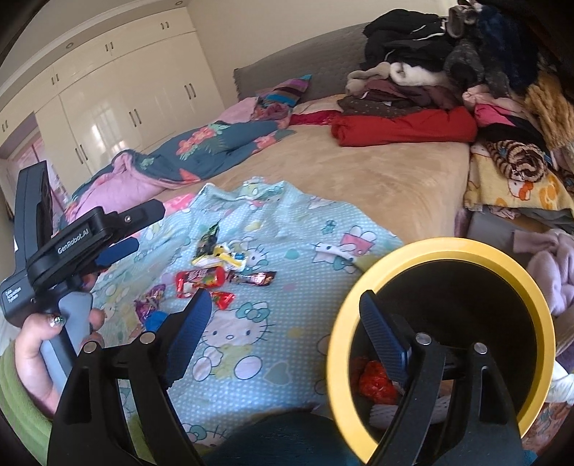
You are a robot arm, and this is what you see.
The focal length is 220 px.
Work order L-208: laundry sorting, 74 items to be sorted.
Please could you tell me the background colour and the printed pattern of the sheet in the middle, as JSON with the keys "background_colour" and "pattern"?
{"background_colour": "light blue", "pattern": "Hello Kitty characters"}
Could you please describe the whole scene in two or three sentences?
A black gripper is held over a light blue character-print sheet with several small, colourful fabric-like items scattered on it. A round container with a yellow rim stands to the right, holding a few items. Behind them are a beige padded surface, piles of clothes and fabric, and white cabinets.
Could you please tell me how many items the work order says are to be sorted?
The work order says 74 items are to be sorted.
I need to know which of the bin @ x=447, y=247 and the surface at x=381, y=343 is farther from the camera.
The bin @ x=447, y=247.
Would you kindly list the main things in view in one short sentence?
I can see a black gripper, a hand, a printed sheet, small colourful items, a yellow-rimmed container, piles of clothes and white cabinets.
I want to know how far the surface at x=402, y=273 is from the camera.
Roughly 0.229 m.
